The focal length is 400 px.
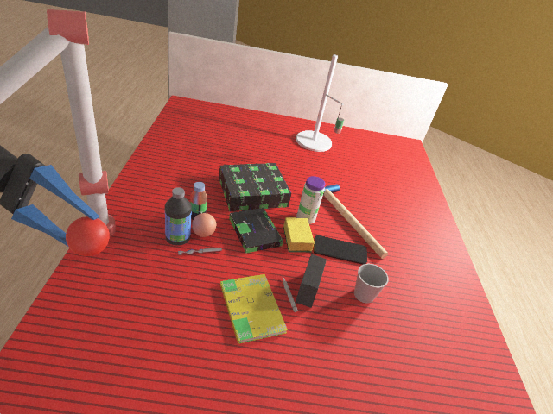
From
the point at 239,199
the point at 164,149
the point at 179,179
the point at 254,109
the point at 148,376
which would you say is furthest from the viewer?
the point at 254,109

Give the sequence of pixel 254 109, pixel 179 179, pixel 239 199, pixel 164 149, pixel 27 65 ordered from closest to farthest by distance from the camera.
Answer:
pixel 27 65 → pixel 239 199 → pixel 179 179 → pixel 164 149 → pixel 254 109

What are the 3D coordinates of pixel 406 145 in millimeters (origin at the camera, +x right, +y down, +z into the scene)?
(570, -271, 1771)

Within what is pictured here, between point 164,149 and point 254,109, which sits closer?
point 164,149

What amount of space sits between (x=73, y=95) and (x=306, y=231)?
0.675 m

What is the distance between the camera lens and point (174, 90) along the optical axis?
1769 millimetres

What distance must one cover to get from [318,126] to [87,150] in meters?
0.935

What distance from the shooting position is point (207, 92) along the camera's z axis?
1765 mm

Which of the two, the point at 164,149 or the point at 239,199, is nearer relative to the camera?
the point at 239,199

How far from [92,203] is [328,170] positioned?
0.838 meters

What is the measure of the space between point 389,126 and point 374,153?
22.1 centimetres

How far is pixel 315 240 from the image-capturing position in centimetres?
119.2

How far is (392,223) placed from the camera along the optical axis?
1325 mm

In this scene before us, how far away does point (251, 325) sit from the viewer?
3.044 ft

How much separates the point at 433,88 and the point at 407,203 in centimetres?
57.6

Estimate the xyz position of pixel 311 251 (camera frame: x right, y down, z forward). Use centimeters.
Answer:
(10.0, 12.8, 115.9)

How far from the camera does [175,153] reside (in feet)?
4.727

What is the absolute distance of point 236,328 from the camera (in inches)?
36.08

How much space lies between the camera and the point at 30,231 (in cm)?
220.8

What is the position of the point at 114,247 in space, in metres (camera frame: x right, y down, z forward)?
(-0.424, 0.107, 1.058)

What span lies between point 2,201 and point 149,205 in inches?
20.20

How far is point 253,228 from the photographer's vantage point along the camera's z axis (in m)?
1.164

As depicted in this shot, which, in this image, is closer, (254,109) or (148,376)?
(148,376)
